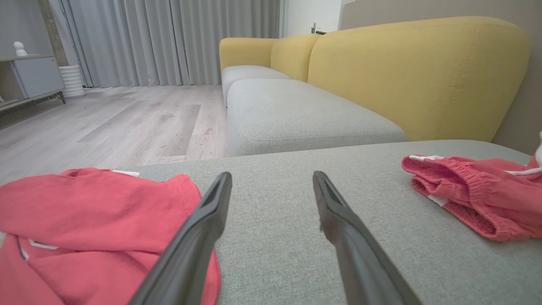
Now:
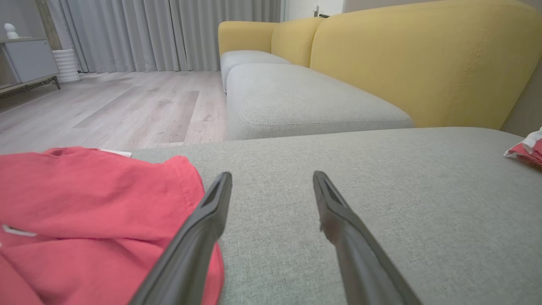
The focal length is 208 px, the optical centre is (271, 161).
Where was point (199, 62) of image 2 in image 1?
[201, 76]
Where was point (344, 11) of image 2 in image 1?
[340, 28]
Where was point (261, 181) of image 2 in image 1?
[256, 197]
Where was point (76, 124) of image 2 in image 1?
[81, 138]
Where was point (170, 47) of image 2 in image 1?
[173, 63]
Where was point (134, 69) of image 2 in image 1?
[137, 84]
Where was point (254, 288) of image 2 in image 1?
[247, 294]
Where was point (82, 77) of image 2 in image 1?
[87, 92]
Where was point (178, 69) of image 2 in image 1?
[181, 83]
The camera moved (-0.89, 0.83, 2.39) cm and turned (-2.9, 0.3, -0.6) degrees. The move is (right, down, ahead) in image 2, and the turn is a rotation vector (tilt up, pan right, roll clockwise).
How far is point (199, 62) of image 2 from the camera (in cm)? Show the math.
In image 1: (201, 76)
Lens distortion: small
Corrected for the turn = (201, 76) rotated by (2.9, -0.3, 0.6) degrees = (199, 63)
Shift in y = 63 - 62 = 1 px, too small to triangulate
Estimated depth: about 315.5 cm
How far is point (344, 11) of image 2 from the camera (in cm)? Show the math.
In image 1: (340, 28)
Lens distortion: small
Corrected for the turn = (340, 28) rotated by (2.9, -0.3, 0.6) degrees = (343, 14)
Shift in y = 14 - 11 = 3 px, too small to triangulate
Estimated depth: about 155.4 cm
